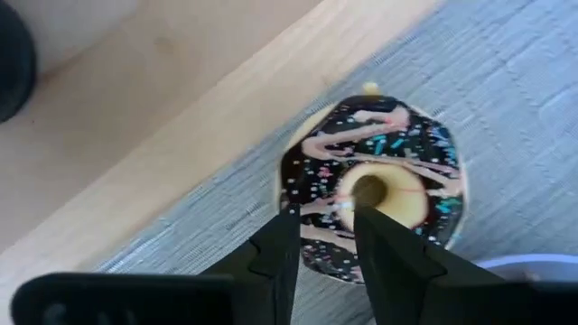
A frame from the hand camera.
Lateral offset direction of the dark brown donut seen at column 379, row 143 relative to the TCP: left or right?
Right.
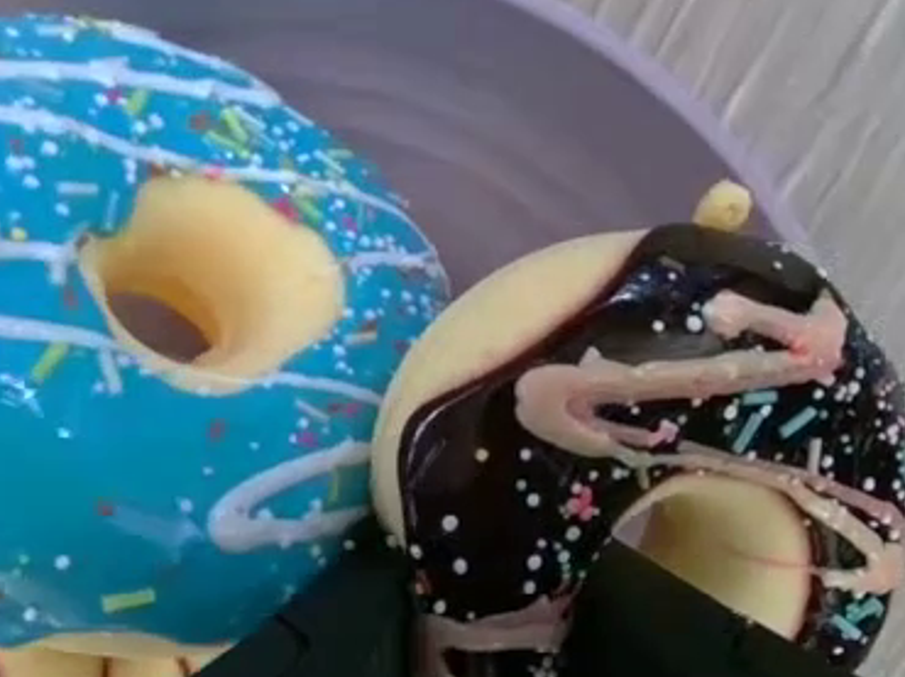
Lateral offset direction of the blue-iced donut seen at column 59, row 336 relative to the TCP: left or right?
Left.
